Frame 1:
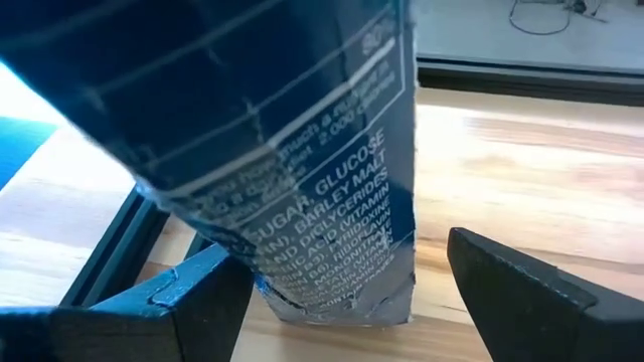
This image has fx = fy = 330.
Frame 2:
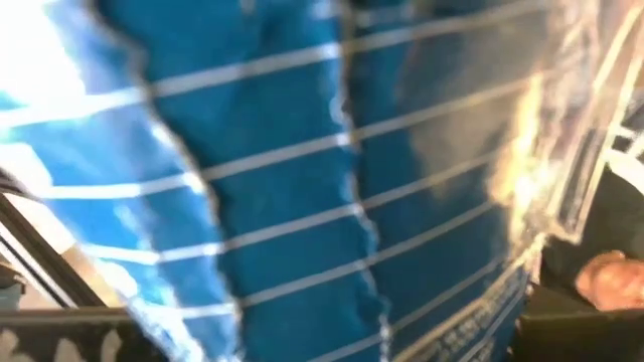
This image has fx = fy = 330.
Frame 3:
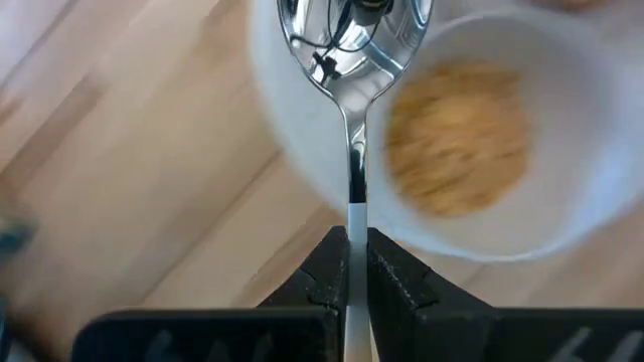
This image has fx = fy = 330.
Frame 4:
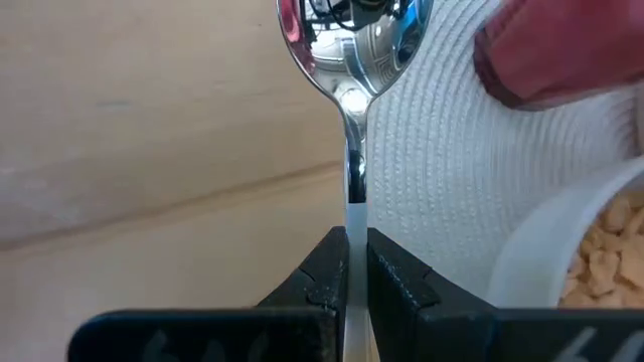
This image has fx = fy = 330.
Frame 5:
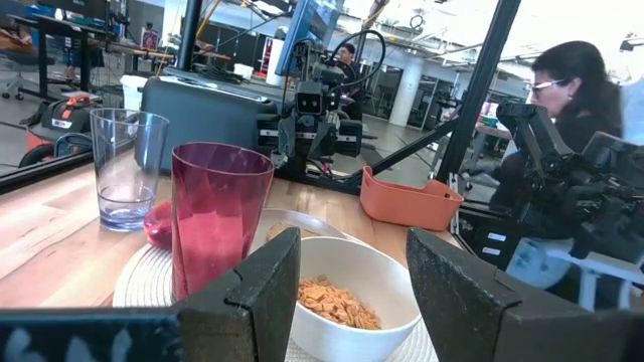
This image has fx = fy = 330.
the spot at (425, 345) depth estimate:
0.354 metres
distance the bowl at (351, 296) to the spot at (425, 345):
0.101 metres
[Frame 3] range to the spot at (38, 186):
0.278 metres
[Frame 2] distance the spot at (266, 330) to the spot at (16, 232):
0.344 metres
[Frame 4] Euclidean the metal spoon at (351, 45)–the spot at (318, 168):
0.084 metres
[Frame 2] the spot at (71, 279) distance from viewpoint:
0.296 metres
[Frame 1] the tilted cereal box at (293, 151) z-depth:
0.057 metres
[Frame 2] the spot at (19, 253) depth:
0.278 metres
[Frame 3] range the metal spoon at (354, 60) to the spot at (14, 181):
0.334 metres
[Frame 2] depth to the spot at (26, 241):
0.283 metres
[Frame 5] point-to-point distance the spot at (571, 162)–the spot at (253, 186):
0.764 metres
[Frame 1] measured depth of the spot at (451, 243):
0.106 metres
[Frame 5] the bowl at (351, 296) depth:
0.342 metres
